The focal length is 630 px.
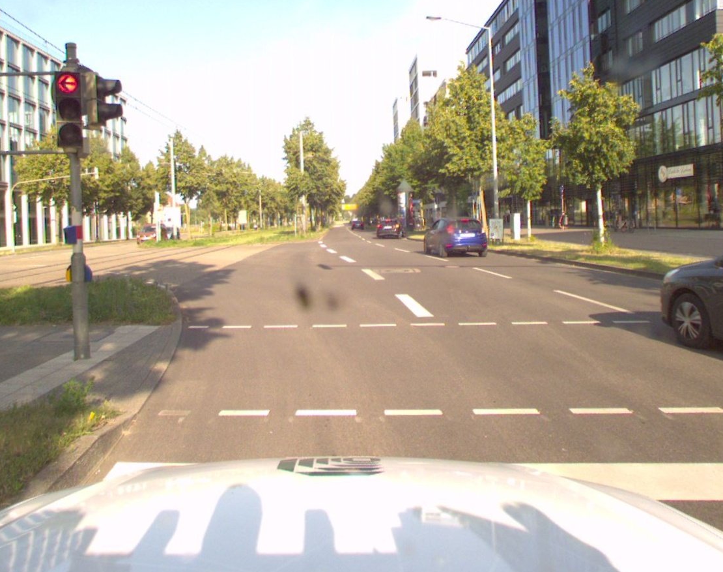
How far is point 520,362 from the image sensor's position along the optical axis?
667 centimetres

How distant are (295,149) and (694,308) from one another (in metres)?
51.9

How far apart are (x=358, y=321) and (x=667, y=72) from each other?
4326 cm

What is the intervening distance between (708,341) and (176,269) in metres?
15.3

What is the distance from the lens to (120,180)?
76.1 metres

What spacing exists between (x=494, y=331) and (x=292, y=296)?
4.91 meters

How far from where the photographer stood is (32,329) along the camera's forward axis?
887 centimetres

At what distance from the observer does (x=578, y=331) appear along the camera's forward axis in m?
8.48

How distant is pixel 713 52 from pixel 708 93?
87 centimetres

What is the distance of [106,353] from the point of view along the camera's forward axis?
718 centimetres

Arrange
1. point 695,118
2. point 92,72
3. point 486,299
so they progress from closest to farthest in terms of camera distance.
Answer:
point 92,72 → point 486,299 → point 695,118

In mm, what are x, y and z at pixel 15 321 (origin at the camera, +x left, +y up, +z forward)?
(5304, -526, 9387)

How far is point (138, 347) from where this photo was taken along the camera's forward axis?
298 inches

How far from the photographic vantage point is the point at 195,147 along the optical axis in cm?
5774

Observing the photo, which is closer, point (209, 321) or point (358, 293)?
point (209, 321)

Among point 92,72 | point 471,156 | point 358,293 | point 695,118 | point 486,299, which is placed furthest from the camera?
point 695,118

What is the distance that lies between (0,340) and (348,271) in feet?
34.9

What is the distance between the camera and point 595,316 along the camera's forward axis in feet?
31.5

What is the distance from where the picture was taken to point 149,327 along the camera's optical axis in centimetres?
884

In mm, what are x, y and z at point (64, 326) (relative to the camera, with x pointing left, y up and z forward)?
(4358, -569, 9019)

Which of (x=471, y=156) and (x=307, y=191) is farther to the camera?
(x=307, y=191)

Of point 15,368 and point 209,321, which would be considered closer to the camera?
point 15,368

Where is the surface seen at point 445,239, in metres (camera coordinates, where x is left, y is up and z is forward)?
(-2.83, 1.65, 22.33)
